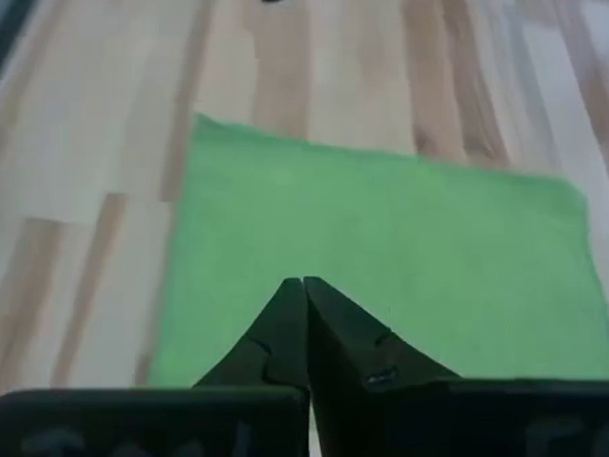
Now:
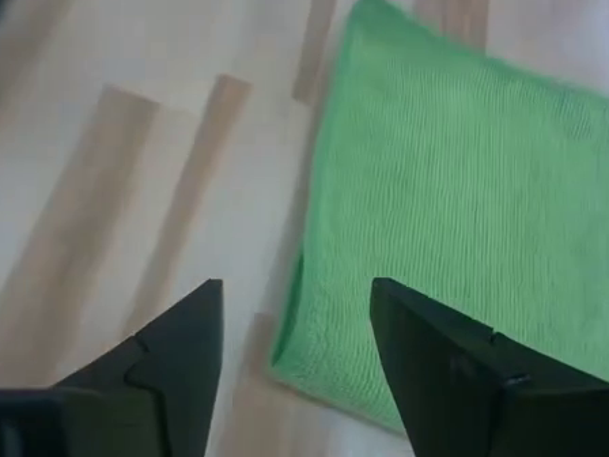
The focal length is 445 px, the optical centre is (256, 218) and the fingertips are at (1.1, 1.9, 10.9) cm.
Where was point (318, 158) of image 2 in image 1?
[178, 242]
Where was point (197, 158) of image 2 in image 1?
[93, 256]
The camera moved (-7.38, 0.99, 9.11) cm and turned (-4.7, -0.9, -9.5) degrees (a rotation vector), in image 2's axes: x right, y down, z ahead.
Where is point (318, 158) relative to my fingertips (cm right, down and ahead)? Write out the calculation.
In image 1: (178, 242)
Lens distortion: small
Without the rotation = (178, 242) rotated by (4.7, 0.9, 9.5) degrees = (185, 193)
Parallax in x = 185 - 318 = -133 px
Pixels from centre = 185 - 256 = -71 px
Depth = (focal length × move right - pixels from centre × move ahead) / parallax = (445 × (-7.38) - (-71) × 9.11) / (-133) = (-3284.1 - (-646.81)) / (-133) = -2637.29 / (-133) = 19.8 cm
Right of the camera = (x - centre x) × depth / focal length = (318 - 256) × 19.8 / 445 = 2.8 cm
Down from the camera = (y - centre y) × depth / focal length = (158 - 218) × 19.8 / 445 = -2.7 cm
From the fingertips = (right, down, depth) - fingertips = (2.8, -2.7, 19.8) - (1.1, 1.9, 10.9) = (1.7, -4.6, 8.9) cm
Would the fingertips close on that exact spot? no
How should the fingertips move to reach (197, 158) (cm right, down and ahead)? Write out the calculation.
In image 1: (93, 256)
Lens distortion: small
Without the rotation = (93, 256) rotated by (4.7, 0.9, 9.5) degrees = (100, 193)
Parallax in x = 100 - 197 = -97 px
Pixels from centre = 100 - 256 = -156 px
Depth = (focal length × move right - pixels from centre × move ahead) / parallax = (445 × (-7.38) - (-156) × 9.11) / (-97) = (-3284.1 - (-1421.16)) / (-97) = -1862.94 / (-97) = 19.2 cm
Right of the camera = (x - centre x) × depth / focal length = (197 - 256) × 19.2 / 445 = -2.5 cm
Down from the camera = (y - centre y) × depth / focal length = (158 - 218) × 19.2 / 445 = -2.6 cm
From the fingertips = (right, down, depth) - fingertips = (-2.5, -2.6, 19.2) - (1.1, 1.9, 10.9) = (-3.6, -4.5, 8.3) cm
Would the fingertips close on that exact spot? no
